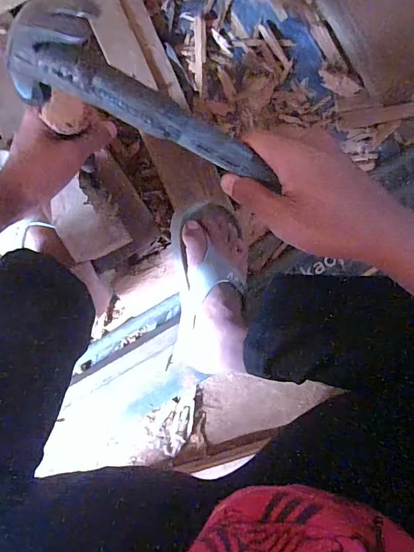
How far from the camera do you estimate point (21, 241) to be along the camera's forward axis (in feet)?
1.976

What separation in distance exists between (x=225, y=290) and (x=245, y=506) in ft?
1.036

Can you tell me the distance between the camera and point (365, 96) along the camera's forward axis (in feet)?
2.241

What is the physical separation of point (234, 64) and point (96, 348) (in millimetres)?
539

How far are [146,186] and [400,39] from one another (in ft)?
1.552

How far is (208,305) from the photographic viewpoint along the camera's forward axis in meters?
0.612

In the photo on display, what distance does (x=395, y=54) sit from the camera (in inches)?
26.50

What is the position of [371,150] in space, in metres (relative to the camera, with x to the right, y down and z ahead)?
(0.279, -0.213, 0.702)

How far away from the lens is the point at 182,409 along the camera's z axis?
773 mm

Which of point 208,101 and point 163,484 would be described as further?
point 208,101

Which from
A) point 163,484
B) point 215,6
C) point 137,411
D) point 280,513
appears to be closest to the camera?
point 280,513

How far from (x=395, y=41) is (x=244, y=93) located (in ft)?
0.835

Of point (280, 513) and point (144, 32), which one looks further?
point (144, 32)

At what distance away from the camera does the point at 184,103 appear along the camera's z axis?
70.1 cm

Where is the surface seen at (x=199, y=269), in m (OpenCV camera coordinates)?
(-0.010, -0.009, 0.609)

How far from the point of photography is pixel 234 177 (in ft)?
1.092

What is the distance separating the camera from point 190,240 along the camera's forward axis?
616 mm

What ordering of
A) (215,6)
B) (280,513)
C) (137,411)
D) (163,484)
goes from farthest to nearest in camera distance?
1. (137,411)
2. (215,6)
3. (163,484)
4. (280,513)

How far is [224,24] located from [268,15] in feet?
0.244

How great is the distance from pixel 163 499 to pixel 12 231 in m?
0.404

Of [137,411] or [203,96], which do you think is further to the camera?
[137,411]

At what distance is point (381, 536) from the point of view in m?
0.314

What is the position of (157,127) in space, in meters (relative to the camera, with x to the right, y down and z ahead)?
(-0.036, -0.107, 0.303)
